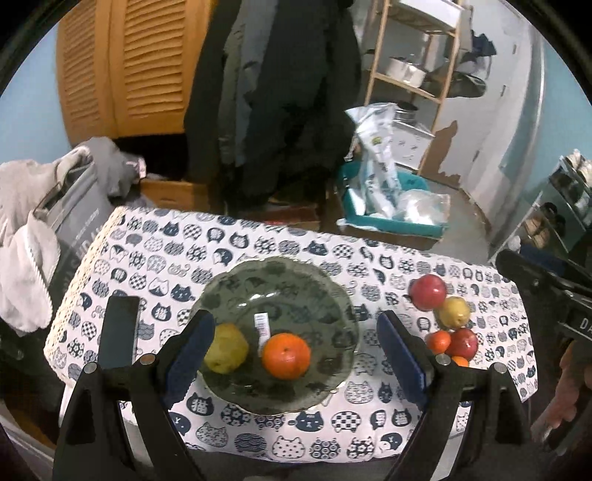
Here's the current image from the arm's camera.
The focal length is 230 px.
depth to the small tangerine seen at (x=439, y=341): 32.3 cm
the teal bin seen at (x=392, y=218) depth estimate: 63.8 cm
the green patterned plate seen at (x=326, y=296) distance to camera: 36.5 cm
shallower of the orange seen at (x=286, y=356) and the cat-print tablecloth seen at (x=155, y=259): the orange
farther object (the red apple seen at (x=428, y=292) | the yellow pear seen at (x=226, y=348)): the red apple
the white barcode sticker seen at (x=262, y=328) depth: 34.6 cm
